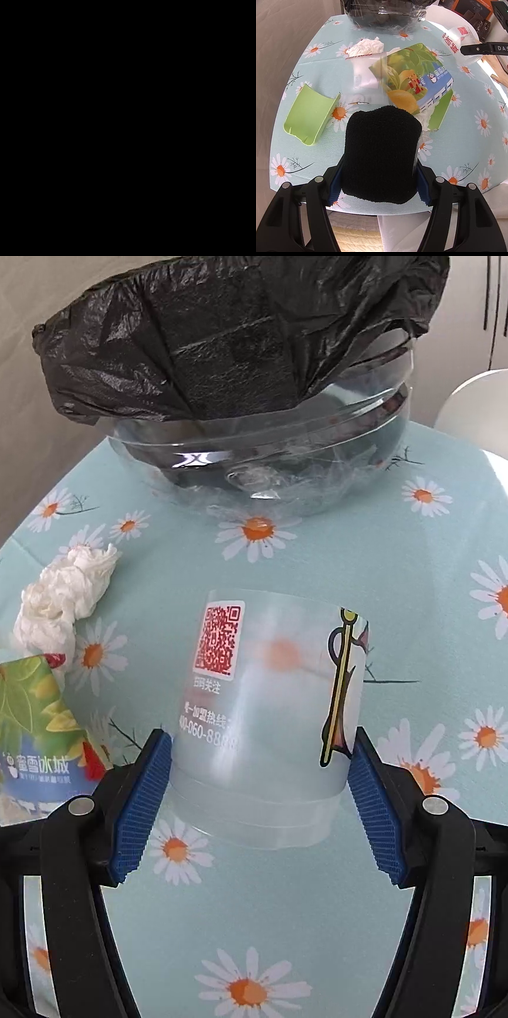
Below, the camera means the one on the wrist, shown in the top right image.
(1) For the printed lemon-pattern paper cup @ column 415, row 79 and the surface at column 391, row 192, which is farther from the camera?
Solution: printed lemon-pattern paper cup @ column 415, row 79
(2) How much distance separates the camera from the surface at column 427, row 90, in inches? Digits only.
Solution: 5.7
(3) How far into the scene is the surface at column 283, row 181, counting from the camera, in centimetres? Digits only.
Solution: 14.2
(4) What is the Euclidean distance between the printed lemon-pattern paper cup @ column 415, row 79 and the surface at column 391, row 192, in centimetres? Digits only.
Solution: 12.8
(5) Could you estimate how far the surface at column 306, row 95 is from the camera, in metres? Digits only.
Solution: 0.161
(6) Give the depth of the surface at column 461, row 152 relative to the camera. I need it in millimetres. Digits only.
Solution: 178
